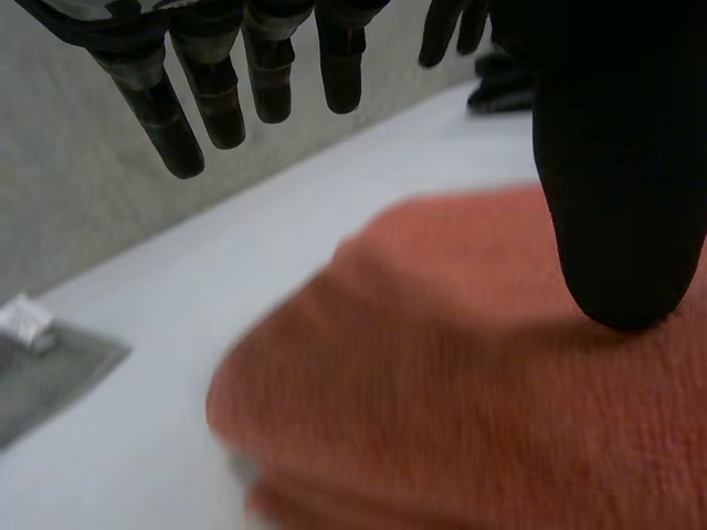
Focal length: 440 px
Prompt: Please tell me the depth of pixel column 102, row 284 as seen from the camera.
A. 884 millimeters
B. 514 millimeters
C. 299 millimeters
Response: B

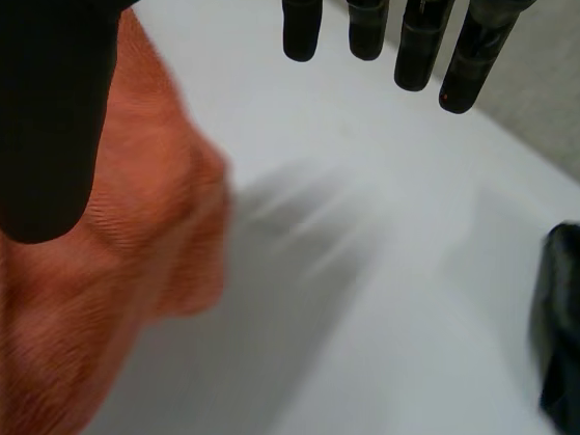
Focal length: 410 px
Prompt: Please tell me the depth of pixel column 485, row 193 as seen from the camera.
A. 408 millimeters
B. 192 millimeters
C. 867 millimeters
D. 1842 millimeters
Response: A

